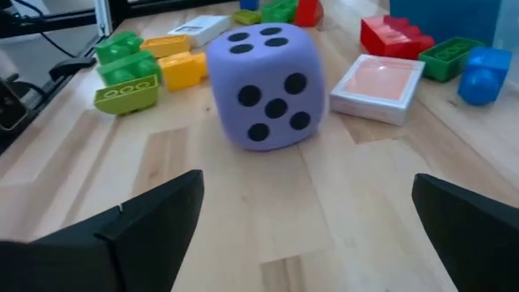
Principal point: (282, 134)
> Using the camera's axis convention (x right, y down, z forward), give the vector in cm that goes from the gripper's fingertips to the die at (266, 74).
(-2.2, -5.9, 8.4)
